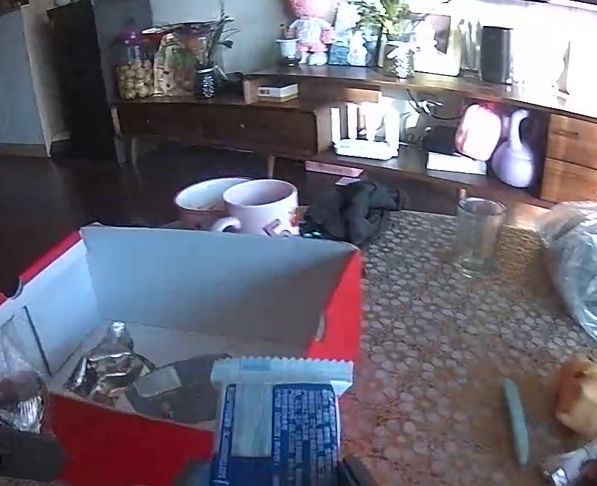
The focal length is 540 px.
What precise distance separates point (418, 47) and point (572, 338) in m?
1.661

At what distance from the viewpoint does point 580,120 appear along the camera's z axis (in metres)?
1.454

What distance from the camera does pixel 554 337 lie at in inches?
18.93

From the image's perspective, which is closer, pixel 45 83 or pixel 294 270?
pixel 294 270

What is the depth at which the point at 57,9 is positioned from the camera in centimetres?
244.2

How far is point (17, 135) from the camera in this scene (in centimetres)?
310.6

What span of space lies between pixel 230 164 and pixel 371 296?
195.4 centimetres

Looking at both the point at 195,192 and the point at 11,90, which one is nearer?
the point at 195,192

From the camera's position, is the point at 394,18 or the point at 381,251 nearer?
the point at 381,251

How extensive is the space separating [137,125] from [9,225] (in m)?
0.774

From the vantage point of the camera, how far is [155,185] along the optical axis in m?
2.367

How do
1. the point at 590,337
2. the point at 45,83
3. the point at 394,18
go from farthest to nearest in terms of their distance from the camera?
the point at 45,83
the point at 394,18
the point at 590,337

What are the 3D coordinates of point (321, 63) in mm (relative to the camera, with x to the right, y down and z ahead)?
(98, -751, 2151)

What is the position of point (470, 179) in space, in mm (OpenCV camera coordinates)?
(594, -236, 1797)

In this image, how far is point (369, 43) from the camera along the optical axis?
80.00 inches

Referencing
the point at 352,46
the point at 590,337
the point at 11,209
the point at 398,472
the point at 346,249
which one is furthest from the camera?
the point at 11,209

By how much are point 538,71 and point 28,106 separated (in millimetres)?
2739

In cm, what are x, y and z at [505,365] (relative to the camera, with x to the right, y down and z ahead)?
(18.7, 10.4, 44.8)

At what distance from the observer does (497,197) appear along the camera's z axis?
5.637 feet

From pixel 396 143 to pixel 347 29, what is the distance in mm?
524

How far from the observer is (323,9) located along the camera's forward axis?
6.821 ft

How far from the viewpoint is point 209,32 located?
7.539 ft

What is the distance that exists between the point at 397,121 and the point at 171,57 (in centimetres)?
109.4
